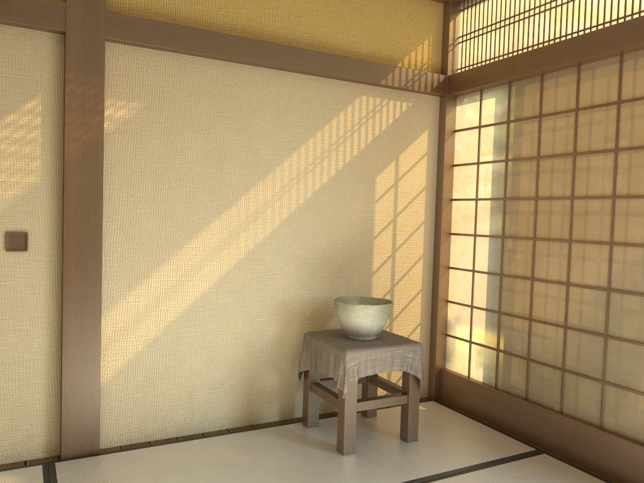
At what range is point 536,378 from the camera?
3.42 metres

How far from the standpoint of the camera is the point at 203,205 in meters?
3.30

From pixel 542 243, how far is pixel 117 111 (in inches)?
102

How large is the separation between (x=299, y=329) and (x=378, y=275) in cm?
70

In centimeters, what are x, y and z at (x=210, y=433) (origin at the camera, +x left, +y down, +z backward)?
(67, 116, -337)

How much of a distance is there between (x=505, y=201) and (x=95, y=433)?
2817 mm

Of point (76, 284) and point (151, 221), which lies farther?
point (151, 221)

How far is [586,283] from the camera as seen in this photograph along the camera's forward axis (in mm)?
3120

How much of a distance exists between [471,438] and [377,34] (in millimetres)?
2694

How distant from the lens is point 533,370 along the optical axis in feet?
11.3

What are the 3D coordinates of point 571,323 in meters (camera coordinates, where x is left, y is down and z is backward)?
(-1.43, 0.47, -3.20)

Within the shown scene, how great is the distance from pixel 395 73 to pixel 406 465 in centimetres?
249

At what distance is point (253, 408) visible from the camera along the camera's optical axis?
11.5ft

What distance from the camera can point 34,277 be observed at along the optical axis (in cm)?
290

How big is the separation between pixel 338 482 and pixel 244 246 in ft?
4.75

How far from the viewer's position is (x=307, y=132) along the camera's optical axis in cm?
359

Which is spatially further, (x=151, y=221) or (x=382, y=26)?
(x=382, y=26)

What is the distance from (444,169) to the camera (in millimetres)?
4050

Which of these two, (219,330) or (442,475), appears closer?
(442,475)

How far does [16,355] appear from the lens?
2.88 metres

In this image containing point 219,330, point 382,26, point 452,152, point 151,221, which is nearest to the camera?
point 151,221

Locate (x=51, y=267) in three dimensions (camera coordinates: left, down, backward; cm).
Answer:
(143, 14, -294)

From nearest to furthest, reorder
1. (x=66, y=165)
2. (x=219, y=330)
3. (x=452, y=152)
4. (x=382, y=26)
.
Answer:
(x=66, y=165)
(x=219, y=330)
(x=382, y=26)
(x=452, y=152)
